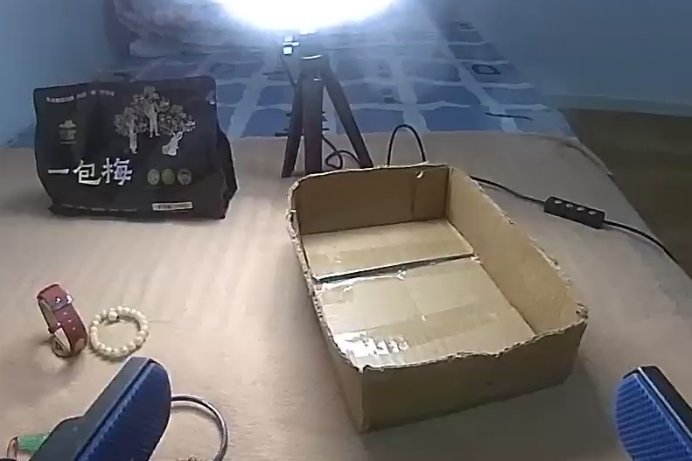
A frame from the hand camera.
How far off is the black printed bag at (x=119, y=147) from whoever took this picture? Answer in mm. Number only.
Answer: 542
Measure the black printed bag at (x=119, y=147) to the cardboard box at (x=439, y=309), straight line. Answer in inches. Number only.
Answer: 15.2
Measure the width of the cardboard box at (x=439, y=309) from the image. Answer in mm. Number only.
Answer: 188
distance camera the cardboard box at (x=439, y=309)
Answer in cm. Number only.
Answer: 44.0
